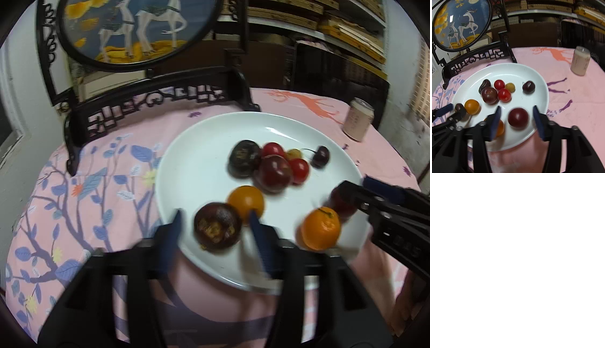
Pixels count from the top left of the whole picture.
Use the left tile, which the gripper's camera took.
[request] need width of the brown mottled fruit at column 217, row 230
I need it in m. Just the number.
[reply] 0.038
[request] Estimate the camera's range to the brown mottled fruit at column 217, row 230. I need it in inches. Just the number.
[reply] 4.6
